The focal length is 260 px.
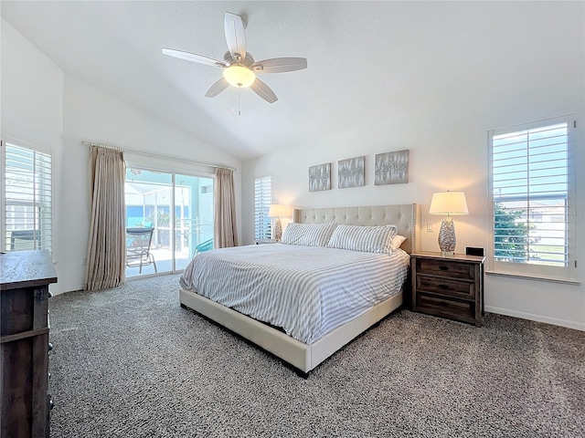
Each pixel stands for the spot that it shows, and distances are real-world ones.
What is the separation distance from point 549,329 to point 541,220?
1.11m

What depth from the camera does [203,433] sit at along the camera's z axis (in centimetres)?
137

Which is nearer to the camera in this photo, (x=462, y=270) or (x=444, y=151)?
(x=462, y=270)

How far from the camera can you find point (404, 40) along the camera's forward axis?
2451mm

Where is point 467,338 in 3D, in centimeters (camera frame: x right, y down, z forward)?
(165, 112, 240)

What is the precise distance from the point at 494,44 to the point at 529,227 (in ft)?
6.23

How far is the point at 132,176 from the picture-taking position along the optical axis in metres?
4.63

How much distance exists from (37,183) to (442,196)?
5044 mm

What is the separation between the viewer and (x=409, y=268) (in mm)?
3305

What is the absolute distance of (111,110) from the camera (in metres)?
4.25

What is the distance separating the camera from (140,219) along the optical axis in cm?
475

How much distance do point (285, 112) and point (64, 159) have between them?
3.37m

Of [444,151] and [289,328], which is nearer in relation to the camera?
[289,328]

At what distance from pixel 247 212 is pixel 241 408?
4833 millimetres

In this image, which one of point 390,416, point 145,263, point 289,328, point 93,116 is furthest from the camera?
point 145,263

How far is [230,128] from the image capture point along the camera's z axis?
473 centimetres

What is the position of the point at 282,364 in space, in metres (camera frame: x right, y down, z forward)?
(-0.07, 1.13, 1.98)

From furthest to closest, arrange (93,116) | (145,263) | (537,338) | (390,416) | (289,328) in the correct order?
(145,263) > (93,116) > (537,338) > (289,328) > (390,416)

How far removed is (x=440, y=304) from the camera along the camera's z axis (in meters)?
2.89

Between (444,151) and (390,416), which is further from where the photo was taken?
(444,151)

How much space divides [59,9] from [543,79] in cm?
515

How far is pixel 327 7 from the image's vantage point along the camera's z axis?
229 centimetres

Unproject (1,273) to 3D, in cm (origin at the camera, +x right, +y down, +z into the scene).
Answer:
(-124, 23, 109)
